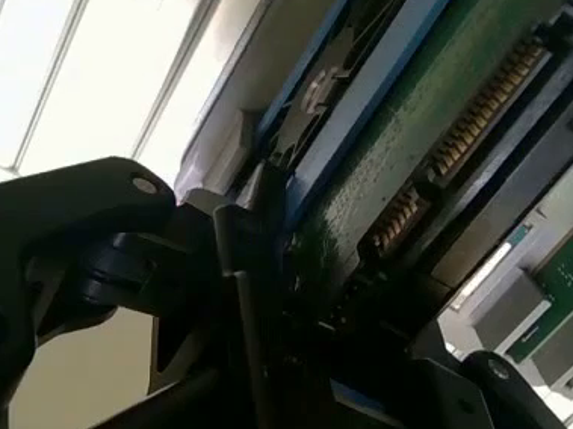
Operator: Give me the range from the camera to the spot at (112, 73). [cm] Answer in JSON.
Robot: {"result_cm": 22.5}
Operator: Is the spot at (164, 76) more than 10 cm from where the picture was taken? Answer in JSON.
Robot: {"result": true}
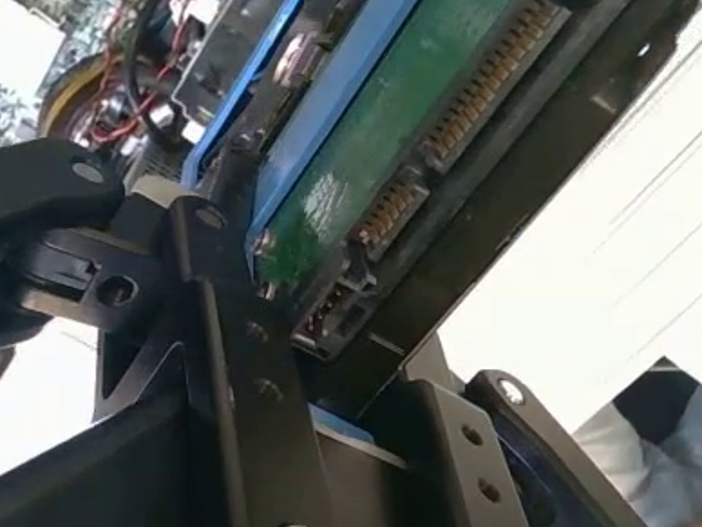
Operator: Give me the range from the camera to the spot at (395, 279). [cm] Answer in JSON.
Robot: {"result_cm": 10.5}
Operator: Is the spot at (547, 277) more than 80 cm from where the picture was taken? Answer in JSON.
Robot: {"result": false}
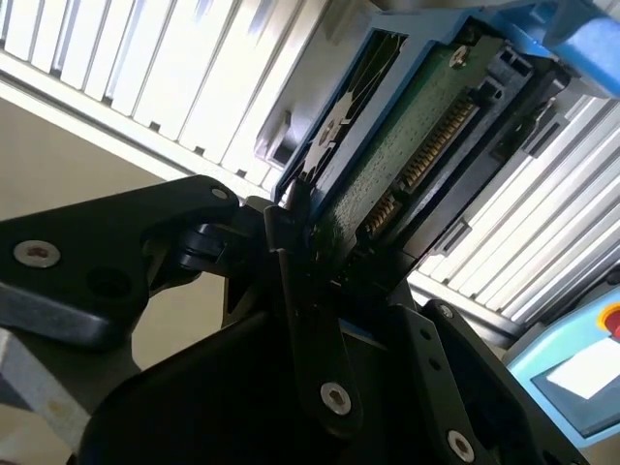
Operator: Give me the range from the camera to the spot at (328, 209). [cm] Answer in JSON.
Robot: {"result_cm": 12.7}
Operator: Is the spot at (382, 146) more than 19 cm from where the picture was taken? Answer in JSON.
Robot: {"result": false}
